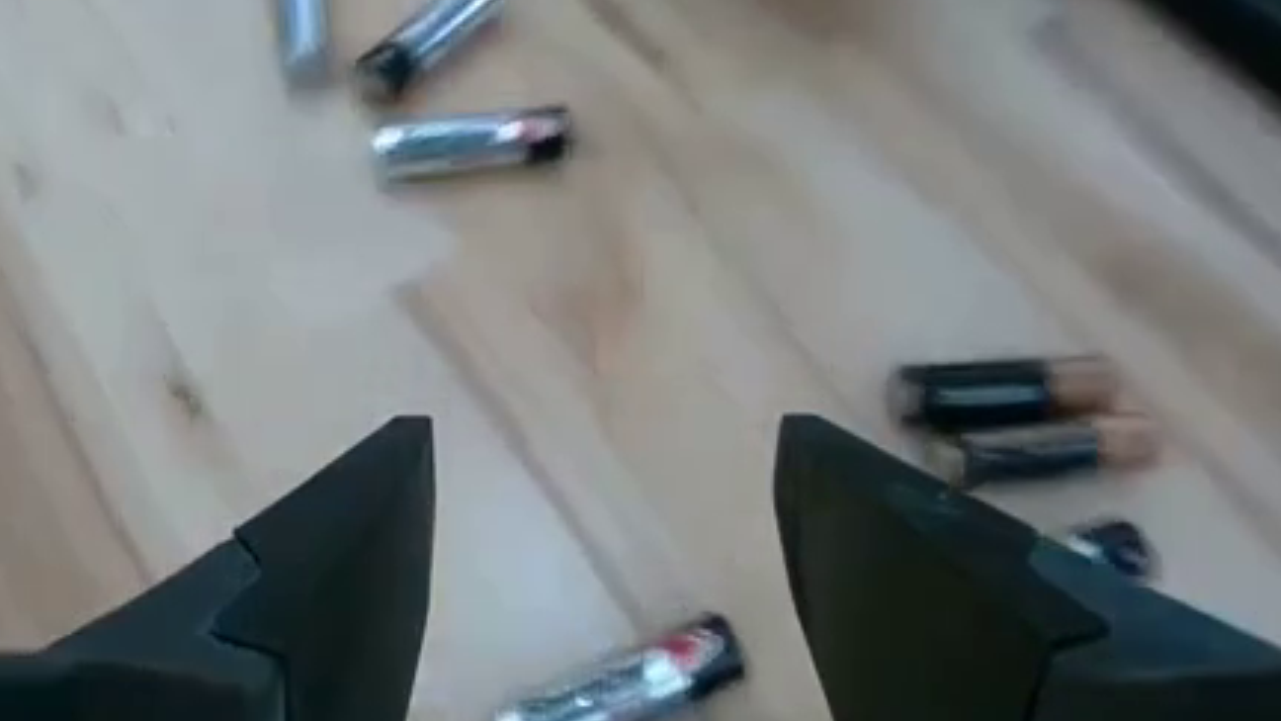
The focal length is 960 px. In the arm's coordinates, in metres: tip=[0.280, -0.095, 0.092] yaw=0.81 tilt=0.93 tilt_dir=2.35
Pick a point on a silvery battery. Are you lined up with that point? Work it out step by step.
Silvery battery: at (618, 683)
Where the gripper would land if lowered straight down: (548, 645)
Error right in the picture ≈ 0.013 m
Error up in the picture ≈ -0.007 m
Picture right, in the arm's axes = (cos(yaw), sin(yaw)) = (cos(0.81), sin(0.81)) = (0.689, 0.724)
Picture up, in the arm's axes = (-sin(yaw), cos(yaw)) = (-0.724, 0.689)
Move = error right * picture right + error up * picture up = 0.013 * (0.689, 0.724) + (-0.007) * (-0.724, 0.689) = (0.014, 0.005) m
Goal = tip + move = (0.280, -0.095) + (0.014, 0.005) = (0.294, -0.090) m
Length of the move = sqrt(0.014^2 + 0.005^2) = 0.015 m
Lined up (within 0.02 m)? 0.015 < 0.02, so yes
